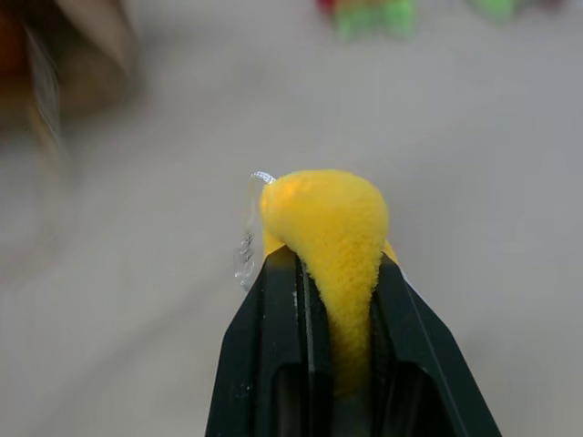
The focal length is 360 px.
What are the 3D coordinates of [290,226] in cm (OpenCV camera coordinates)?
(0.1, 0.2, 7.9)

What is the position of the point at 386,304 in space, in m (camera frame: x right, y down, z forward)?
(0.017, 0.015, 0.063)

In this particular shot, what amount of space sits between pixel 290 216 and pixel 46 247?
0.181m

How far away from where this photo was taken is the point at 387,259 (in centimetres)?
7.3

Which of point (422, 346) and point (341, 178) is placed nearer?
point (422, 346)

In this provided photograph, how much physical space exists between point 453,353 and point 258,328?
3.3 centimetres

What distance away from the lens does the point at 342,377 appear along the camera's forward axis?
0.063m

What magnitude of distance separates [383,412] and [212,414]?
29 millimetres

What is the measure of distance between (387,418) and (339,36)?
1.044ft

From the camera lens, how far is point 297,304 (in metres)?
0.064

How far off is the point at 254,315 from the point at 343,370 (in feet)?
0.060

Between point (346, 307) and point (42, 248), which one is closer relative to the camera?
point (346, 307)

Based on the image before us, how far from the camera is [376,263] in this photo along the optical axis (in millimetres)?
69

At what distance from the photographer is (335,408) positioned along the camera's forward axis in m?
0.063

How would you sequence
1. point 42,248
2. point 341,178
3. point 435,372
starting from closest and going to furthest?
point 435,372 < point 341,178 < point 42,248

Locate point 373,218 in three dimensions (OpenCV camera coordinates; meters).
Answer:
(0.018, 0.000, 0.074)

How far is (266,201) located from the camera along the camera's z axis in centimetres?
9.1

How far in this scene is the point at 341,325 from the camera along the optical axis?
64 millimetres

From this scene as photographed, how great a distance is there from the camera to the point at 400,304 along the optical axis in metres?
0.063

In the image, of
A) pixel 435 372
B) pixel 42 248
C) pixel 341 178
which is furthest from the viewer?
pixel 42 248

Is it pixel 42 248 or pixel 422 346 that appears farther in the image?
pixel 42 248

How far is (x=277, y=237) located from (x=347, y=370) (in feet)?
0.108

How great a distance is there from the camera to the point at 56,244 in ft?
0.657
